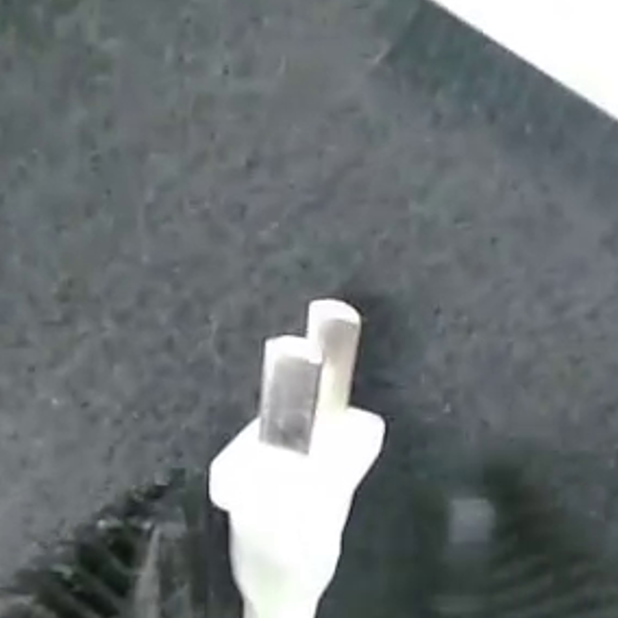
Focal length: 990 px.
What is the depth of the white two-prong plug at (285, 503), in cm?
11.1
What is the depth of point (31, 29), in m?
0.106
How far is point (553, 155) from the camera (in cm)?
11.0
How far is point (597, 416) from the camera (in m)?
0.123
